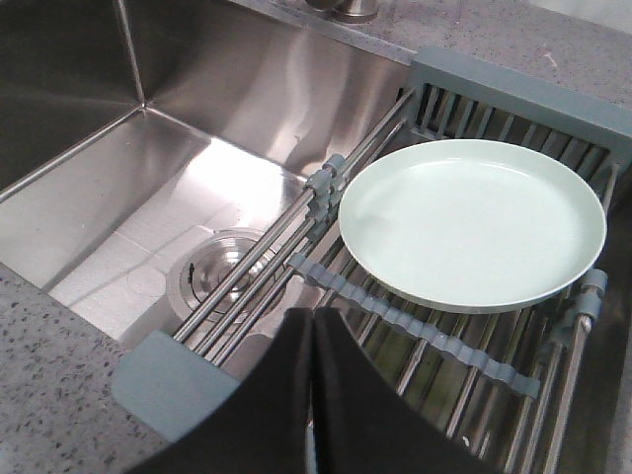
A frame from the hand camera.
Q1. Which direction, right or left, would a robot push the round steel drain at (212, 272) to get it to the pale mint-green plate at (473, 220)?
A) right
B) left
A1. A

Q2. Given a 10 cm finger opening, is the pale mint-green plate at (473, 220) narrow enough?
A) No
B) Yes
A2. A

Q3. To get the round steel drain at (212, 272) onto the drying rack at (513, 83), is the required image direction down or up?
A) down
B) up
A3. B

Q4. Compared with the drying rack at (513, 83), is the round steel drain at (212, 272) on the right or the left in the picture?
A) left
B) right
A4. A

